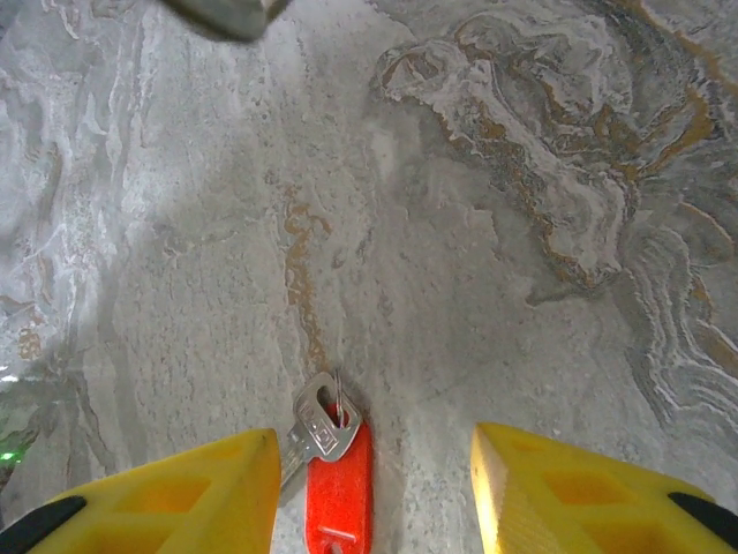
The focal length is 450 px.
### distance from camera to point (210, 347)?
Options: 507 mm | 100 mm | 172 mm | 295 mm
172 mm

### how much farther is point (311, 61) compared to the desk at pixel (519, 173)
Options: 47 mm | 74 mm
47 mm

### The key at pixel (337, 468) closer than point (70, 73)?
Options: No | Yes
Yes

